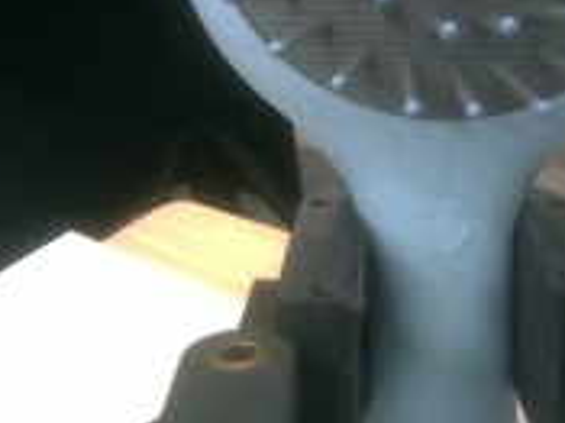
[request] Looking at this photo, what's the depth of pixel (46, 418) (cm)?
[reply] around 39.7 cm
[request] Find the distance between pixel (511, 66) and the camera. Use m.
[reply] around 0.081 m
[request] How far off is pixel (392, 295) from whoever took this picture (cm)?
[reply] around 9.1 cm
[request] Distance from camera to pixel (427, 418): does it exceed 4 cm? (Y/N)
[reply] Y
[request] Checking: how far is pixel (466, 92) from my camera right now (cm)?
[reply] around 8.2 cm
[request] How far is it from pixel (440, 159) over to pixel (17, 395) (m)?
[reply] around 0.388 m
